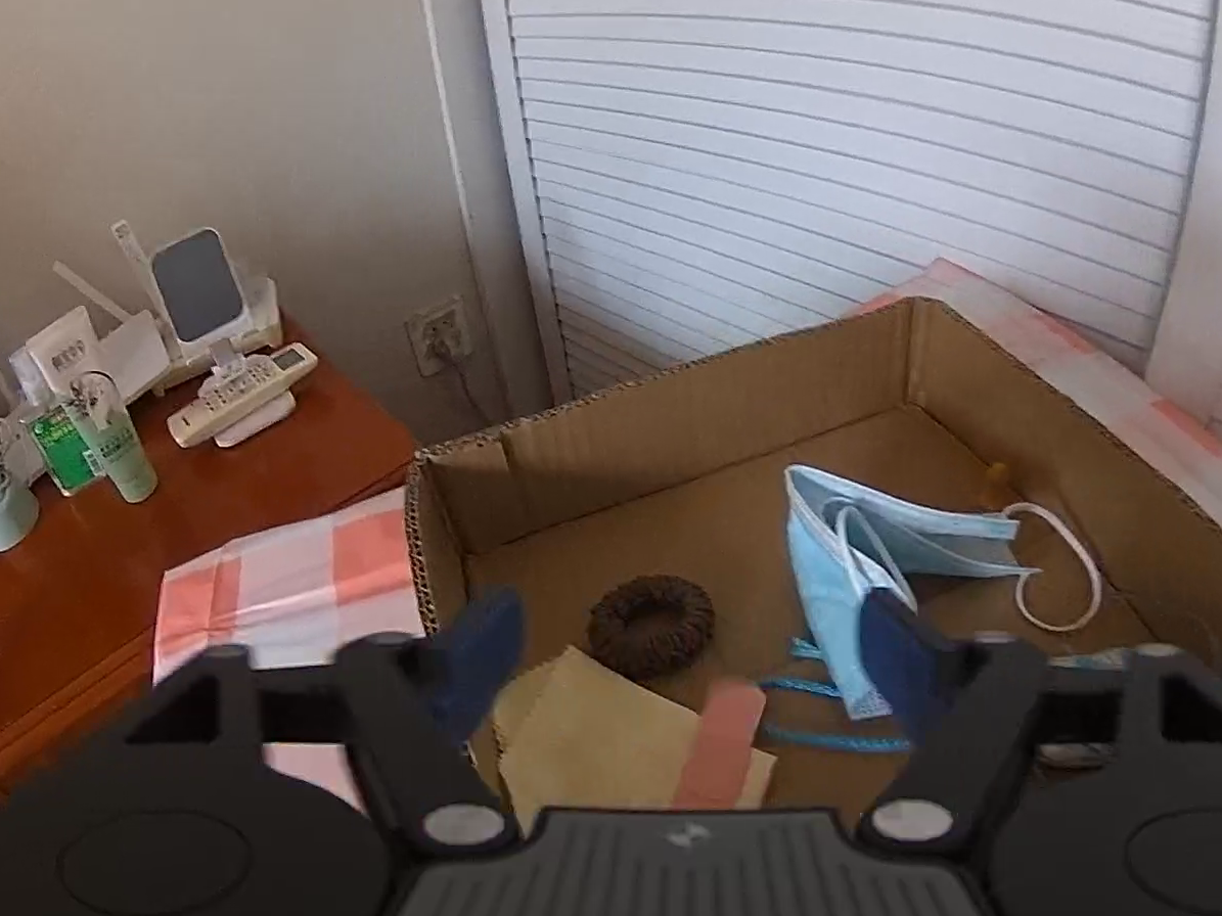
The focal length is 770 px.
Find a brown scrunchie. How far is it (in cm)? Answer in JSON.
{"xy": [651, 624], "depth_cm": 27.4}
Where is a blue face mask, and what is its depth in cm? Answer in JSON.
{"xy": [861, 552], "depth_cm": 25.7}
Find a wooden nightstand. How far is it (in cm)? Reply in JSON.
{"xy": [84, 613], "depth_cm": 37.5}
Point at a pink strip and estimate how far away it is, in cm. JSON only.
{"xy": [723, 741], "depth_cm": 22.9}
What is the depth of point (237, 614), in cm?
30.9
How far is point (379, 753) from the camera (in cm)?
6.7
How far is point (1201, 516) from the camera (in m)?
0.22
